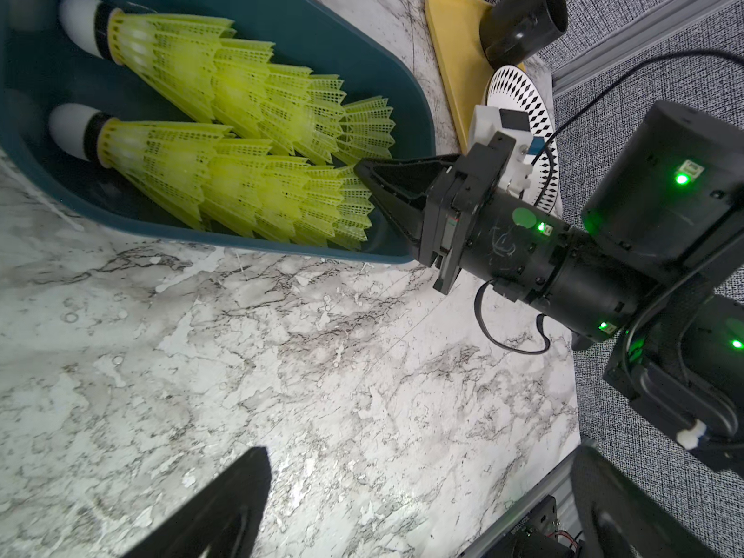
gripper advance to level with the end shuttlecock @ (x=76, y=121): 11.5cm
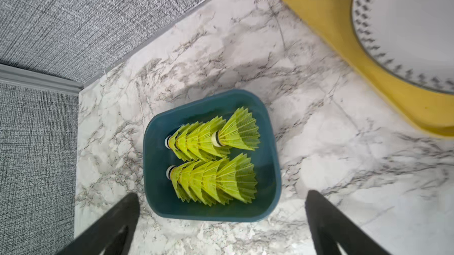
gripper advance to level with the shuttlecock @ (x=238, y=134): 14.8cm
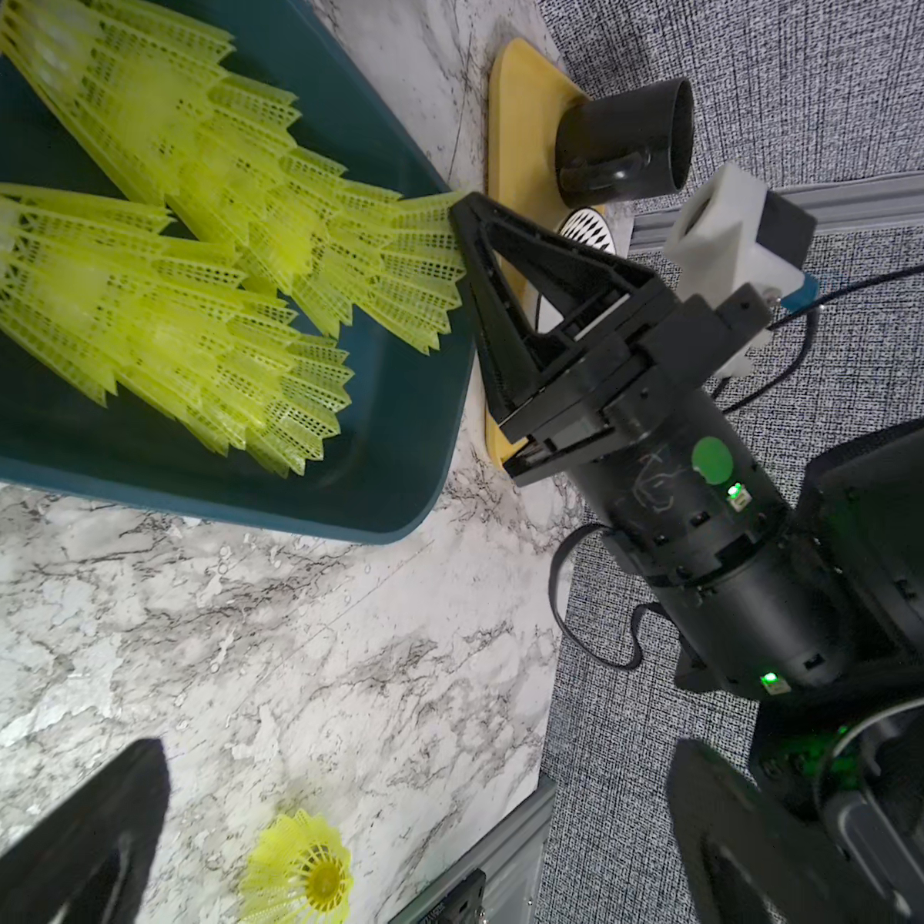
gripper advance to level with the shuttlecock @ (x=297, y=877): 11.0cm
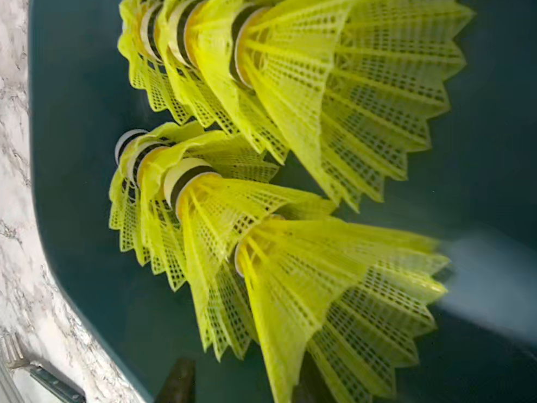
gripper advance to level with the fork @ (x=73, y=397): 16.5cm
